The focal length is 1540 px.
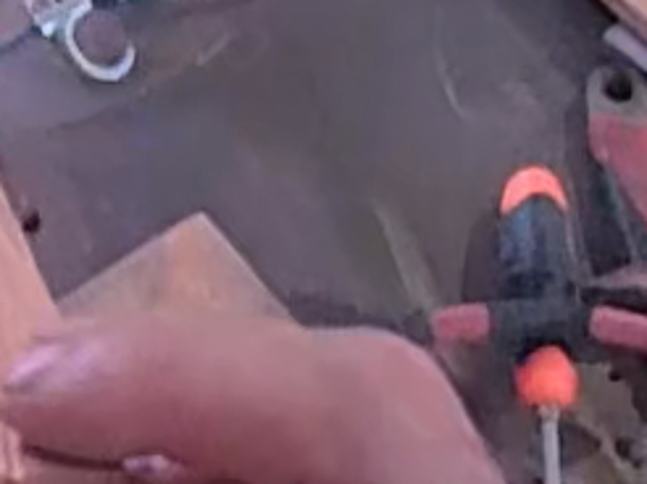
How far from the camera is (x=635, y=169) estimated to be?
71.2 centimetres

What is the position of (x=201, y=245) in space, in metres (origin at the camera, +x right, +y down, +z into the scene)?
(-0.048, 0.002, 0.603)

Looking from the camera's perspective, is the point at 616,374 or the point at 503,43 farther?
the point at 503,43

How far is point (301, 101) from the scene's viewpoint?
73.5cm

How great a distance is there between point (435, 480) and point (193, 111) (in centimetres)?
54.5

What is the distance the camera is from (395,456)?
197 mm

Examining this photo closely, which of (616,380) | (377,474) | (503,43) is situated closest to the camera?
(377,474)

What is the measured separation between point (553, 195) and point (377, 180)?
8.2 centimetres

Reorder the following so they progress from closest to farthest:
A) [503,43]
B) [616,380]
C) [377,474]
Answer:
[377,474]
[616,380]
[503,43]

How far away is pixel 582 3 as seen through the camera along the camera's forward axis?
76.1cm

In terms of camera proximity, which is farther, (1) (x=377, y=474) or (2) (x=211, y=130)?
(2) (x=211, y=130)

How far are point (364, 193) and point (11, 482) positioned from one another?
1.687 ft

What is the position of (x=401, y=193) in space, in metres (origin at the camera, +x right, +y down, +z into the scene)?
(0.035, -0.023, 0.716)

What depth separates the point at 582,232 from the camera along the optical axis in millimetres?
694

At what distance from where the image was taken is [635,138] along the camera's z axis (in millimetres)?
720

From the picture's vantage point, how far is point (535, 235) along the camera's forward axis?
68.1cm

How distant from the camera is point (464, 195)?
2.348 feet

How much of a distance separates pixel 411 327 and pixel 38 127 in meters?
0.208

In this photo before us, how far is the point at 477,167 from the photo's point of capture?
724mm

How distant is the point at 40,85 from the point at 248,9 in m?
0.110

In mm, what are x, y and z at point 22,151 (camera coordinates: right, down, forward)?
(-144, -43, 725)

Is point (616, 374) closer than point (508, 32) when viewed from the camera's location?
Yes

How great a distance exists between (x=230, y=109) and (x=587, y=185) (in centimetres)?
16.9
